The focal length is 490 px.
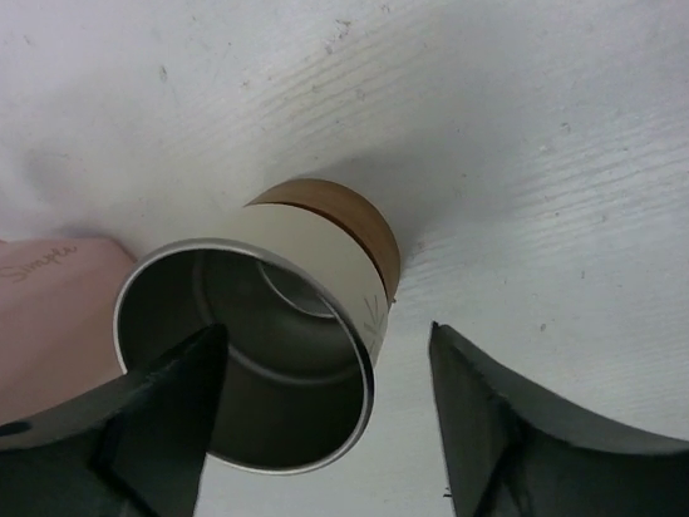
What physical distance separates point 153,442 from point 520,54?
151mm

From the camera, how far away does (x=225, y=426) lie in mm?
158

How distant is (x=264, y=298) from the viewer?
196 mm

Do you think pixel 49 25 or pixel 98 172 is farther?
pixel 98 172

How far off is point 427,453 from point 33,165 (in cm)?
23.1

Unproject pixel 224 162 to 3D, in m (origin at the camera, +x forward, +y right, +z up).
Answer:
(0.200, -0.049, 0.039)

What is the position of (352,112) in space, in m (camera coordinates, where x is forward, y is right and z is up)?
(0.178, 0.003, 0.053)

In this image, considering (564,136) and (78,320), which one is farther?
(78,320)

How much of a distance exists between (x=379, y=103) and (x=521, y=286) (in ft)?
0.29

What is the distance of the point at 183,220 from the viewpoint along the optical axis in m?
0.22

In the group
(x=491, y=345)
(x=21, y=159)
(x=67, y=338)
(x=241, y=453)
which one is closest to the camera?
(x=241, y=453)

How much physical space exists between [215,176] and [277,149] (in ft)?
0.10

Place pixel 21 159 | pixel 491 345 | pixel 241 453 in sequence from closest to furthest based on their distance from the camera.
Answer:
pixel 241 453 → pixel 491 345 → pixel 21 159

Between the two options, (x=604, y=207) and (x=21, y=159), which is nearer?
(x=604, y=207)

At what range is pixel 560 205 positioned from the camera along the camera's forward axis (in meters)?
0.17

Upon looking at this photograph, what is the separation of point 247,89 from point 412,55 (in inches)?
2.46

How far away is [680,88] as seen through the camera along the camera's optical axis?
0.15 meters

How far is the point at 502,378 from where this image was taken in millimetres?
95

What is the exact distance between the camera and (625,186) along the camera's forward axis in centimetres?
16.4

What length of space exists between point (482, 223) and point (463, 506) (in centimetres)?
10.7

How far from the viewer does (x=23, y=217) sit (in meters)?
0.24

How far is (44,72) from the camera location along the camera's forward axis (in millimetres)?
205

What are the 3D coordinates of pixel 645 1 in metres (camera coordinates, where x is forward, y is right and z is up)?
(0.142, 0.088, 0.075)
